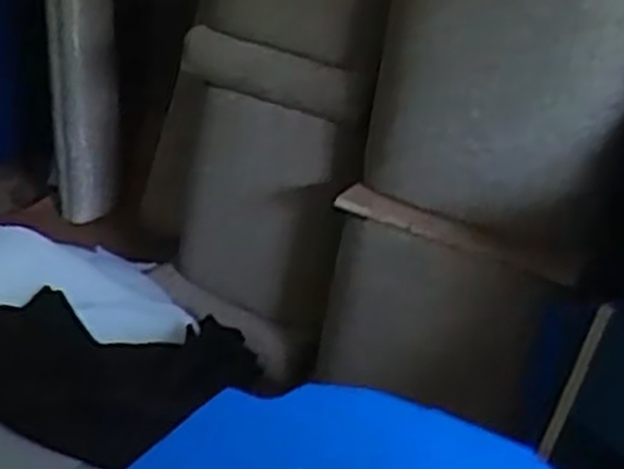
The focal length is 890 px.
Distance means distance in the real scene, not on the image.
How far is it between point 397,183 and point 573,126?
31.3cm

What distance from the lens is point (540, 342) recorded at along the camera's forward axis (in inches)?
64.21

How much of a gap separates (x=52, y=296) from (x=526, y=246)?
95.0 centimetres

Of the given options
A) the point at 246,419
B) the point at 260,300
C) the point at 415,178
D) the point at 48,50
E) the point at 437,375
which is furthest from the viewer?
the point at 48,50

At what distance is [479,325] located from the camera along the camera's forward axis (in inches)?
66.71

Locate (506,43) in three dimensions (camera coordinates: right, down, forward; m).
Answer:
(0.303, -0.298, 1.397)

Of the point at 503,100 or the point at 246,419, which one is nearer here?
the point at 246,419

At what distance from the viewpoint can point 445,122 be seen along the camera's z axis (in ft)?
4.895

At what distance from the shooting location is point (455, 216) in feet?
5.242

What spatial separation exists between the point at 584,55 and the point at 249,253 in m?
0.842

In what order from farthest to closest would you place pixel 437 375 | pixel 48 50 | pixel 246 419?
1. pixel 48 50
2. pixel 437 375
3. pixel 246 419

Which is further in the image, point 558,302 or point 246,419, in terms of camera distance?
point 558,302

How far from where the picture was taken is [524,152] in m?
1.487

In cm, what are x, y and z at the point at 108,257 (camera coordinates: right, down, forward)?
(-47.1, 5.4, 205.4)

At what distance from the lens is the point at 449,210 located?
1.590 m

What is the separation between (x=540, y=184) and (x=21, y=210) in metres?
1.532

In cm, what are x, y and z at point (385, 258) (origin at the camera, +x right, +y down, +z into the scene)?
(14.0, 4.6, 172.6)

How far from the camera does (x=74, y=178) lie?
2649 mm

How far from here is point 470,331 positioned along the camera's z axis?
1.707 meters

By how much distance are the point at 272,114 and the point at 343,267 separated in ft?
1.179

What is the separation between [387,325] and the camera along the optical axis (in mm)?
1809

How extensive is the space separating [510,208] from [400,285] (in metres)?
0.287

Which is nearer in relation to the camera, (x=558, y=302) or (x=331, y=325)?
(x=558, y=302)
